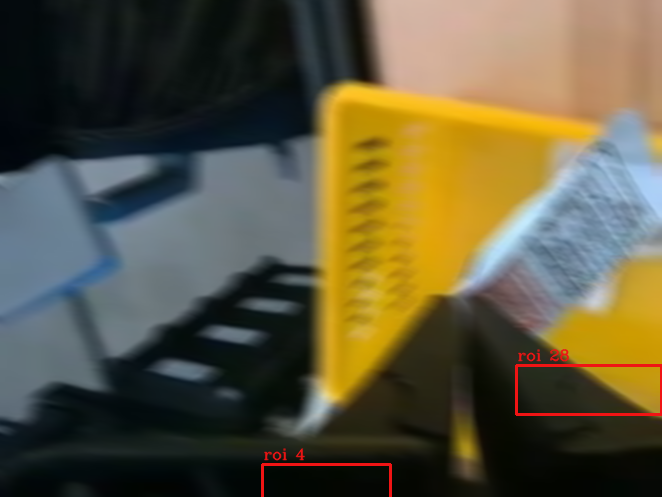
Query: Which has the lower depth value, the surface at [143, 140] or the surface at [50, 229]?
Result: The surface at [50, 229].
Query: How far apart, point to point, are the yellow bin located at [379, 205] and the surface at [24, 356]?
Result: 90.7 in.
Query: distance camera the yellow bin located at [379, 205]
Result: 7.4 in.
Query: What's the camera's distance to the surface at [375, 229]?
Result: 7.5 in.
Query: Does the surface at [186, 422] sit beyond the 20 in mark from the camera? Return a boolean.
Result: False
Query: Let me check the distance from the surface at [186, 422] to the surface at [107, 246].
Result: 7.7 in.
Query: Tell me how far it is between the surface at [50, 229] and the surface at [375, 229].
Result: 15.3 in.
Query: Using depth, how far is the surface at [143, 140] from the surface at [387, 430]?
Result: 23.9 in.
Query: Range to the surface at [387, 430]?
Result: 2.4 in.
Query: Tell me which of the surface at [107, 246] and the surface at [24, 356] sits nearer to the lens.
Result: The surface at [107, 246].
